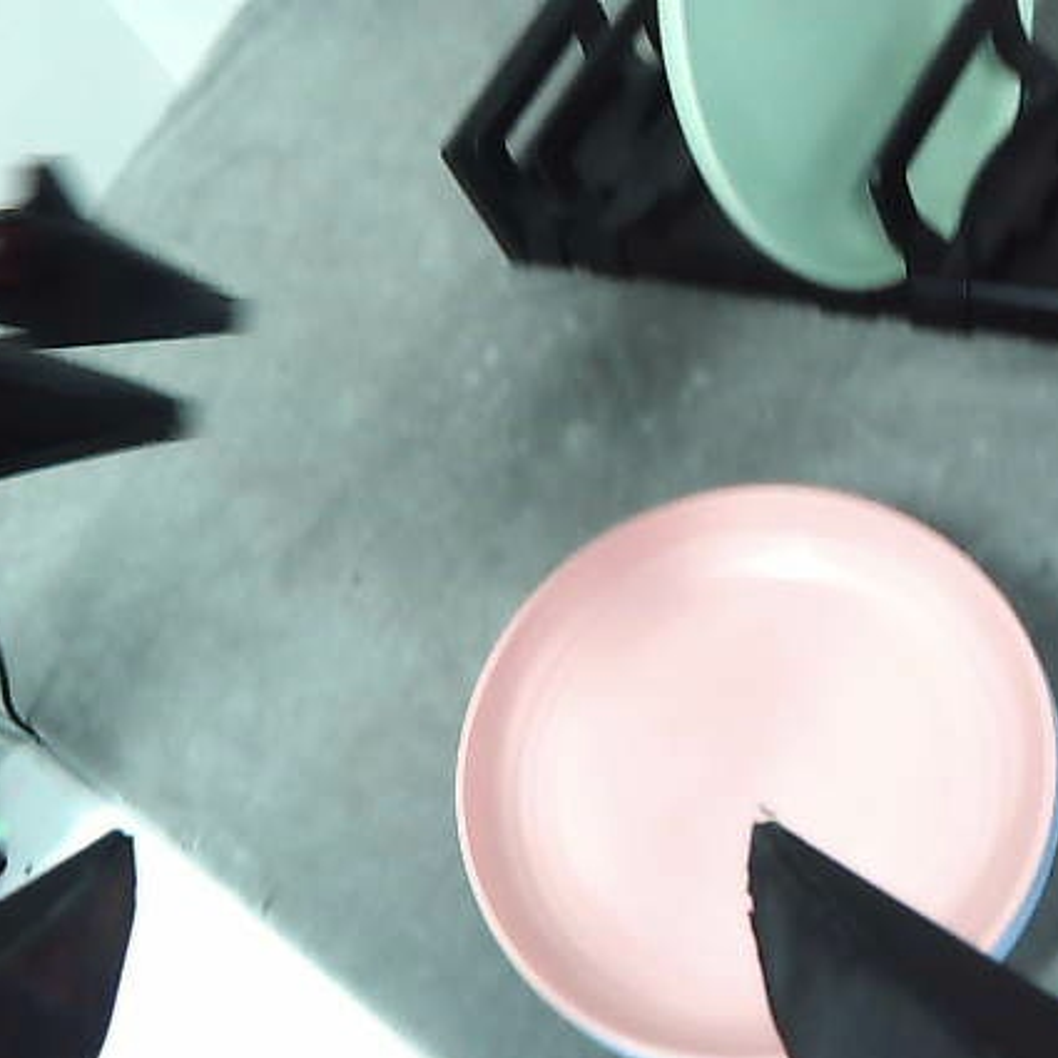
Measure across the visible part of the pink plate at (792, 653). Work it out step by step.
Physical size ≈ 20.2 cm
Opposite edges: (490, 922), (1017, 620)
Size in the image = √((1017 - 490)² + (922 - 620)²) = 607 px
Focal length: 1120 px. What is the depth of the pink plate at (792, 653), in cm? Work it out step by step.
Depth = focal length · physical size / size in the image = 1120 · 20.2 / 607 = 37.3 cm
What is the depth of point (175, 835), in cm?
53.6
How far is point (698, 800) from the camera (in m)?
0.402
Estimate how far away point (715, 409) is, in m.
0.492
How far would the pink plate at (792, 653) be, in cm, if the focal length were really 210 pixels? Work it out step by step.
Depth = focal length · physical size / size in the image = 210 · 20.2 / 607 = 7.0 cm
